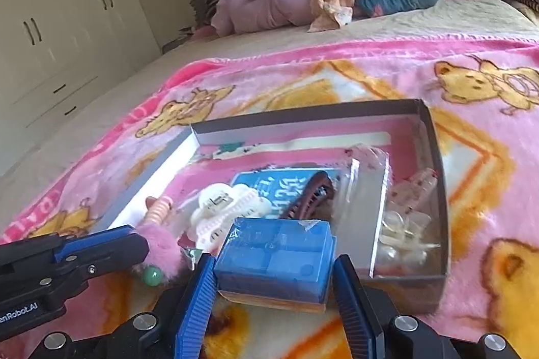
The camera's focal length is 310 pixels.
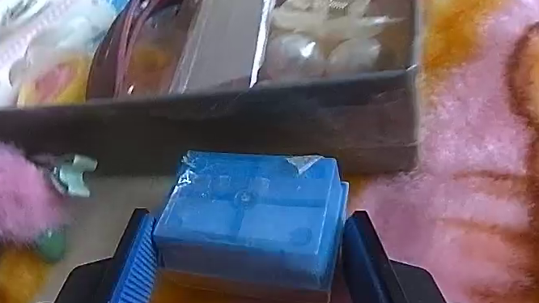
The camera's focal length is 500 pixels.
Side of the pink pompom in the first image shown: left.
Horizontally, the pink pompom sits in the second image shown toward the left.
